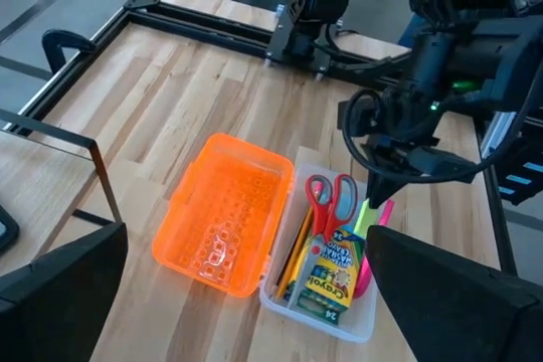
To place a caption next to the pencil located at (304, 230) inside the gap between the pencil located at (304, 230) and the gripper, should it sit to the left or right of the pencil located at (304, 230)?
left

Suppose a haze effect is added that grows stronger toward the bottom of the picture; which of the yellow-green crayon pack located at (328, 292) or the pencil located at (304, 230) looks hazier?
the yellow-green crayon pack

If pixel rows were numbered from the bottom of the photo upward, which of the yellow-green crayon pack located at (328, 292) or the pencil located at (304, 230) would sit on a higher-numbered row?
the pencil

